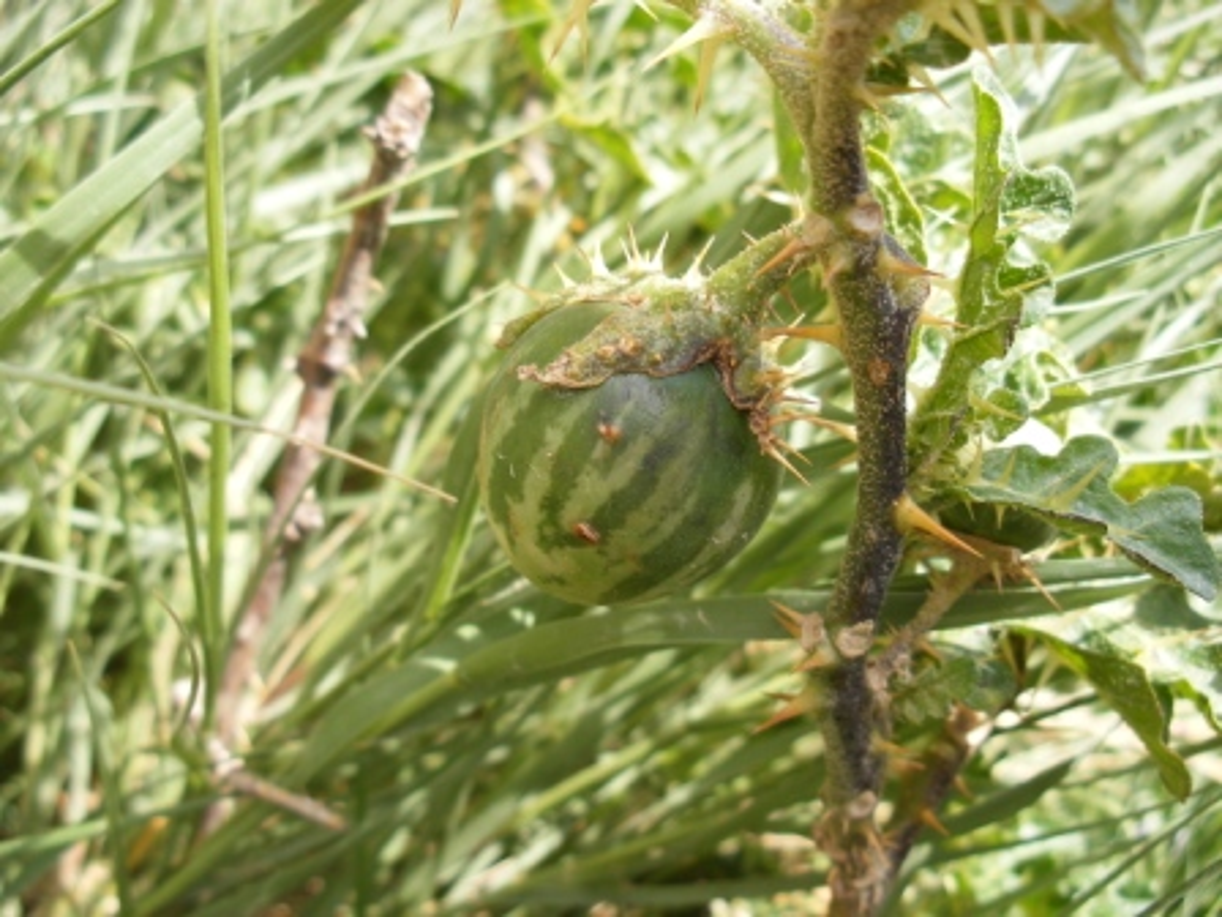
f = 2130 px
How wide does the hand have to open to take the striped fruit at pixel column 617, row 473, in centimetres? 2.6 cm
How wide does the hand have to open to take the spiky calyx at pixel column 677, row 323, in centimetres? 2.4 cm
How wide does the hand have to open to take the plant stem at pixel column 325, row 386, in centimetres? 0.6 cm
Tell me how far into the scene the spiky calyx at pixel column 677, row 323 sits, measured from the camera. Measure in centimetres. 18.9 cm
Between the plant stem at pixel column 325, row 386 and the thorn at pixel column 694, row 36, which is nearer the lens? the thorn
